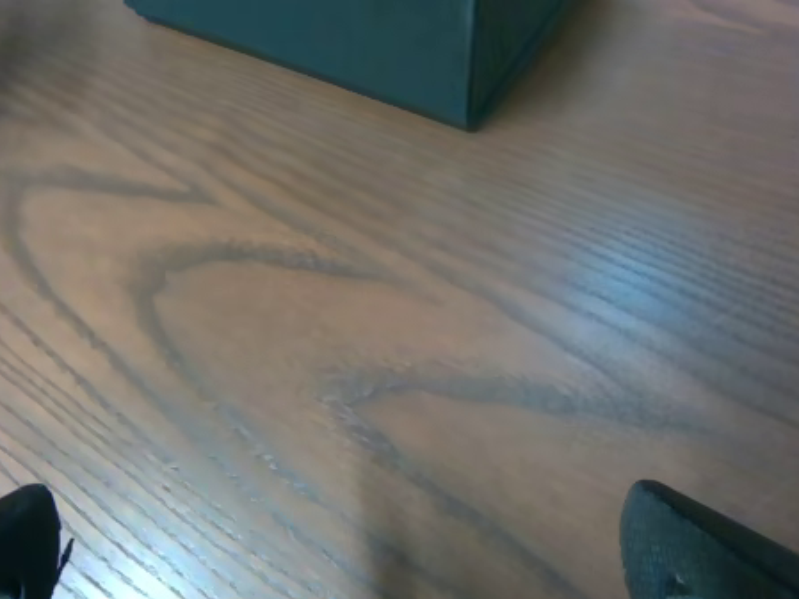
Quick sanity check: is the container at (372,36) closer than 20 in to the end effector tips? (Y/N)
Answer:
Y
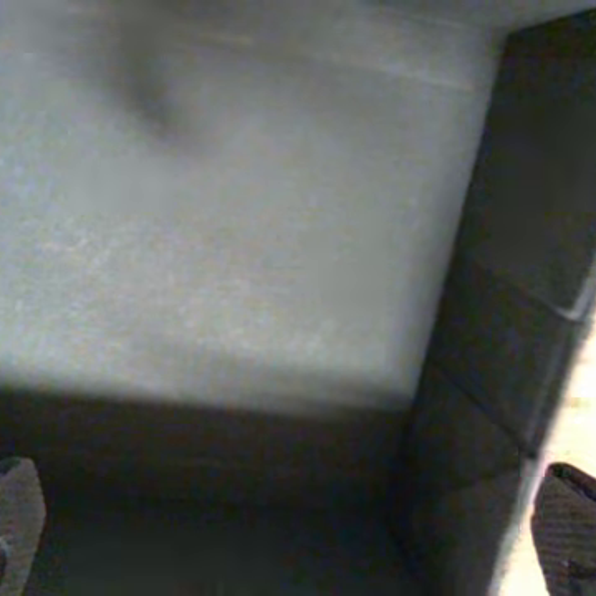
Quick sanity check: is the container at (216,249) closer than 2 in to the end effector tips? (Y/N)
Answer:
N
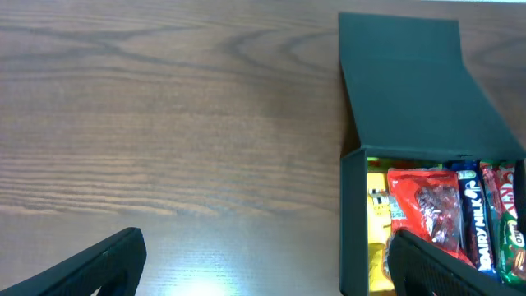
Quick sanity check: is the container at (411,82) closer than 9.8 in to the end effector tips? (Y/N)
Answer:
N
